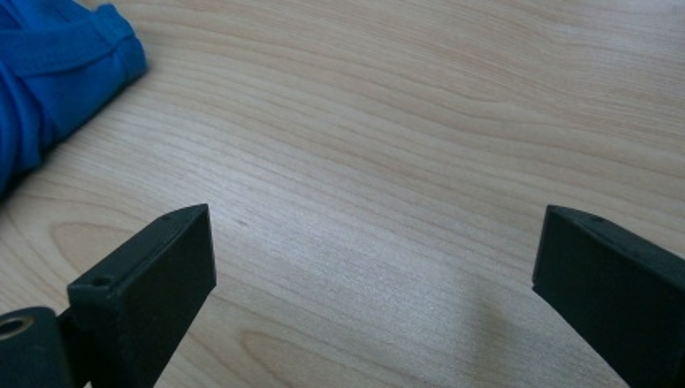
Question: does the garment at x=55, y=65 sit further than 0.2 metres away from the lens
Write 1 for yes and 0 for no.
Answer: 0

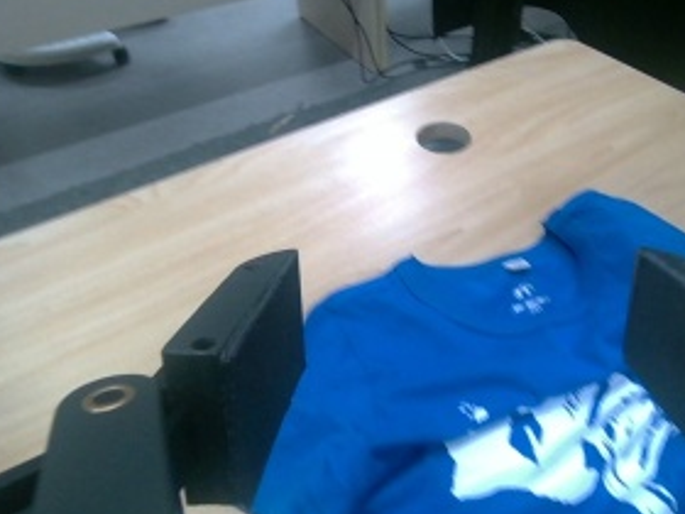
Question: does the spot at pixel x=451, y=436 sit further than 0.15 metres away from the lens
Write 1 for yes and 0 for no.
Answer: 1

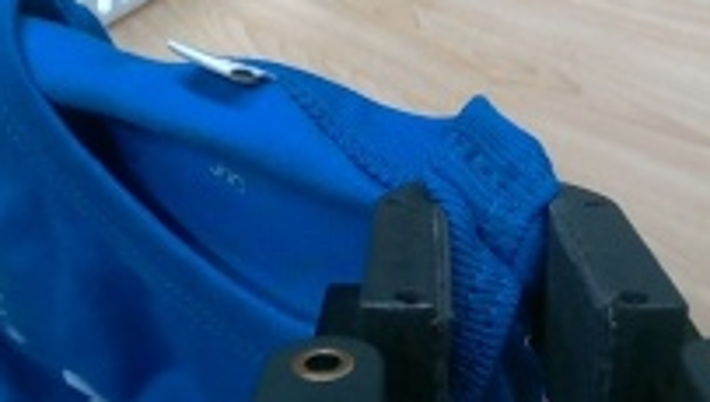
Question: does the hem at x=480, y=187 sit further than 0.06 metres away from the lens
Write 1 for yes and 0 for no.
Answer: 1

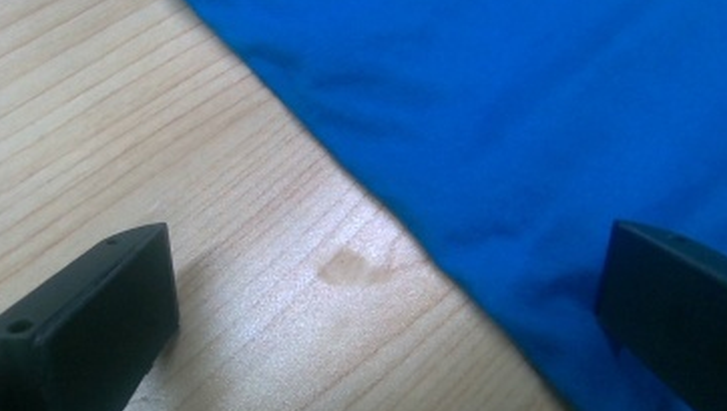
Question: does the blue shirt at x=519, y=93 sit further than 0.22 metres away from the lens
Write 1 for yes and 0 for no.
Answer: 0

